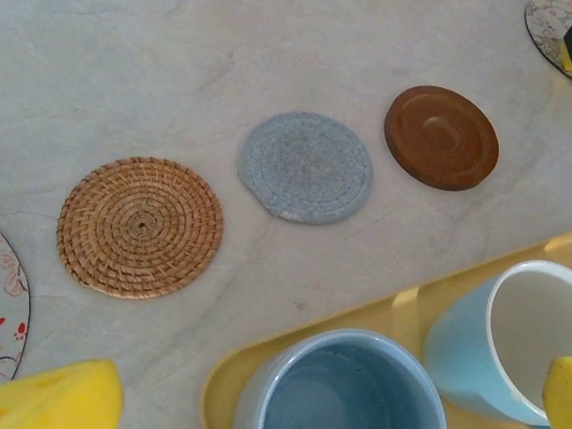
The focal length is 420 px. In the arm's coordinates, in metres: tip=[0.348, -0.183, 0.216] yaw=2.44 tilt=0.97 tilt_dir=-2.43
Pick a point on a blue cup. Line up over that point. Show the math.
Blue cup: pixel (340, 420)
Spot straight below the gripper: (273, 417)
Offset right in the image: about 0.051 m
Offset up in the image: about 0.004 m
Image right, in the arm's axes = (cos(yaw), sin(yaw)) = (cos(2.44), sin(2.44)) = (-0.764, 0.645)
Image up, in the arm's axes = (-sin(yaw), cos(yaw)) = (-0.645, -0.764)
Move = offset right * image right + offset up * image up = 0.051 * (-0.764, 0.645) + 0.004 * (-0.645, -0.764) = (-0.042, 0.030) m
New position = tip + move = (0.348, -0.183) + (-0.042, 0.030) = (0.306, -0.153) m
Length of the move = sqrt((-0.042)^2 + 0.030^2) = 0.052 m
Lined up before moving (within 0.02 m)? 0.052 >= 0.02, so no
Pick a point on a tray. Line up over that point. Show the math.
Tray: pixel (410, 302)
Spot straight below the gripper: (273, 417)
Offset right in the image: about 0.106 m
Offset up in the image: about 0.085 m
Image right, in the arm's axes = (cos(yaw), sin(yaw)) = (cos(2.44), sin(2.44)) = (-0.764, 0.645)
Image up, in the arm's axes = (-sin(yaw), cos(yaw)) = (-0.645, -0.764)
Move = offset right * image right + offset up * image up = 0.106 * (-0.764, 0.645) + 0.085 * (-0.645, -0.764) = (-0.136, 0.003) m
New position = tip + move = (0.348, -0.183) + (-0.136, 0.003) = (0.212, -0.180) m
Length of the move = sqrt((-0.136)^2 + 0.003^2) = 0.136 m
Lined up before moving (within 0.02 m)? 0.136 >= 0.02, so no
